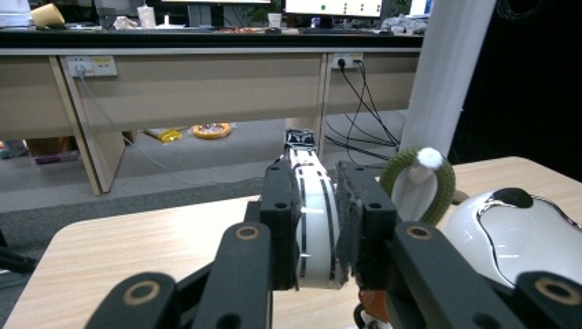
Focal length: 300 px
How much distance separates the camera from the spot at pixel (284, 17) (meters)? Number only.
1.750
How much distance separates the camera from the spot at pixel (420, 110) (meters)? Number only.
0.120
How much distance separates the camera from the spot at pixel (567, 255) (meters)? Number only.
0.267
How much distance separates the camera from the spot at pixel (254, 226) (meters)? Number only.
0.072
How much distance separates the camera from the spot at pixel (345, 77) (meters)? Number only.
1.656
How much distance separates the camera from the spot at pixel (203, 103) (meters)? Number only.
1.456
